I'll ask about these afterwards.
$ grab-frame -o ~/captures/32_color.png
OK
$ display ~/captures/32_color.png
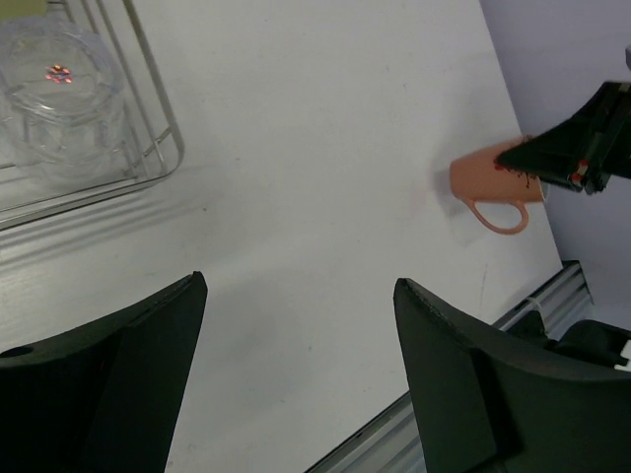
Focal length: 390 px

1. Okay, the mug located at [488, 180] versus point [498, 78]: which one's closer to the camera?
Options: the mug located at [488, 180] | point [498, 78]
the mug located at [488, 180]
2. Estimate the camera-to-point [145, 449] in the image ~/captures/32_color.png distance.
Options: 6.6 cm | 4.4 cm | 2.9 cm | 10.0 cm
10.0 cm
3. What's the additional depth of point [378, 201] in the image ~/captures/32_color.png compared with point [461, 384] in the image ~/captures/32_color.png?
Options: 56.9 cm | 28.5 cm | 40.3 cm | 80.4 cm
40.3 cm
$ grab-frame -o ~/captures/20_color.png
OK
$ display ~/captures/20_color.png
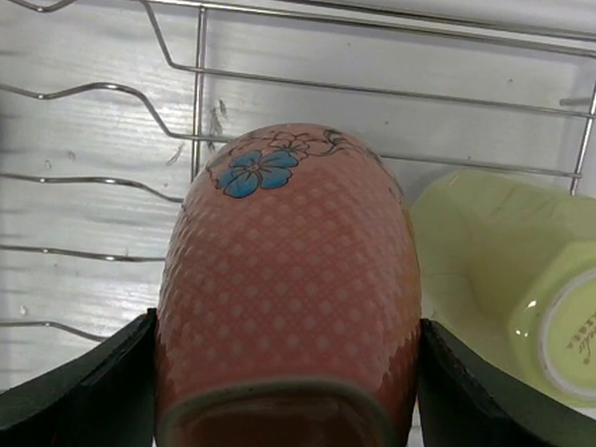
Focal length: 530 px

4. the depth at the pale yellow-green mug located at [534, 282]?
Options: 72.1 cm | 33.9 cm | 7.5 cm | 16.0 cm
16.0 cm
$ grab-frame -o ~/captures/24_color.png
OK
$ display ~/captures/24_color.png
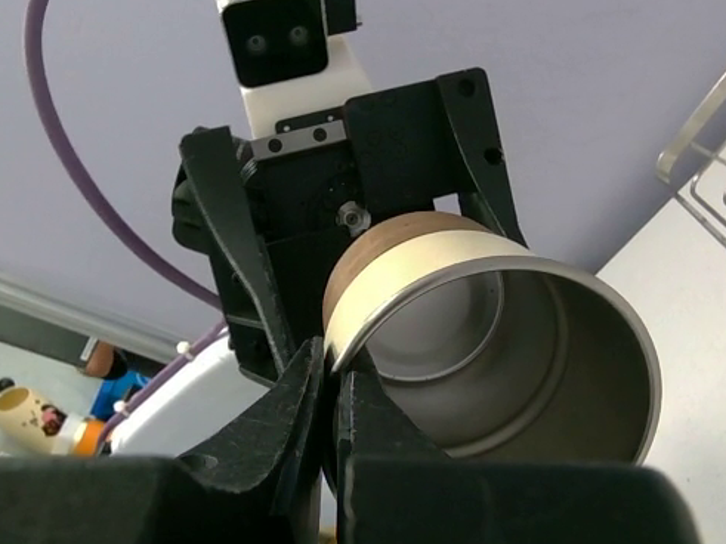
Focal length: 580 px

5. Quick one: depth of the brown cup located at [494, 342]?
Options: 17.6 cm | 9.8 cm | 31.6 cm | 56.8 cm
17.6 cm
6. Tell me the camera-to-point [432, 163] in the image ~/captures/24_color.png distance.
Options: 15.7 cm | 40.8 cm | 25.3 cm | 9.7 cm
25.3 cm
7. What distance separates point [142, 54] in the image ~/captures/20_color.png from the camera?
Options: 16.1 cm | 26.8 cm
26.8 cm
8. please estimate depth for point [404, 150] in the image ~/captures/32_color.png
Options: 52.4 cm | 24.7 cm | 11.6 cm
52.4 cm
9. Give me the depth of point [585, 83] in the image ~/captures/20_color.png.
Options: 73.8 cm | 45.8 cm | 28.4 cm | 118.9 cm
28.4 cm
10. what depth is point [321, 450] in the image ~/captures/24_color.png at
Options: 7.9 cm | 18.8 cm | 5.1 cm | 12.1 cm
7.9 cm
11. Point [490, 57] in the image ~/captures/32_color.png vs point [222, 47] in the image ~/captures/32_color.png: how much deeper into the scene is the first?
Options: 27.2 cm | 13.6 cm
27.2 cm
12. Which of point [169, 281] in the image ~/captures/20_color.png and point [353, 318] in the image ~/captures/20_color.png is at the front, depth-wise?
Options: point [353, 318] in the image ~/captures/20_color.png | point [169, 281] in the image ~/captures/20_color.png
point [353, 318] in the image ~/captures/20_color.png
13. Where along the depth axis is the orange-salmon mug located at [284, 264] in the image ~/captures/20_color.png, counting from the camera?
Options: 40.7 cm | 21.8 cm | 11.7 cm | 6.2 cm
11.7 cm
